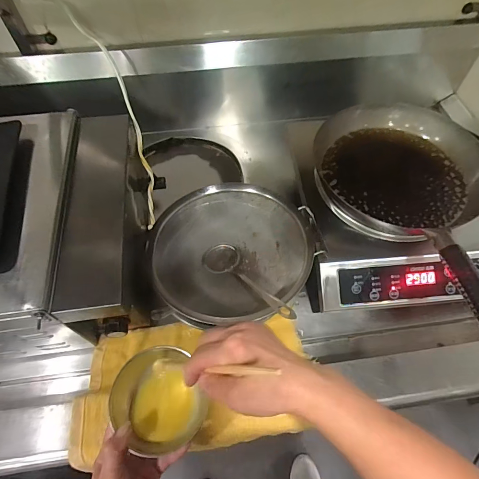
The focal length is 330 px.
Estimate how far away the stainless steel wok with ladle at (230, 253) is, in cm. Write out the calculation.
Edge pixels: (148, 254), (313, 254)
Physical span ≈ 29.6 cm
Apparent span = 313 - 148 = 165 px
Distance = focal length × physical span / apparent span = 330 × 29.6 / 165 = 59.2 cm
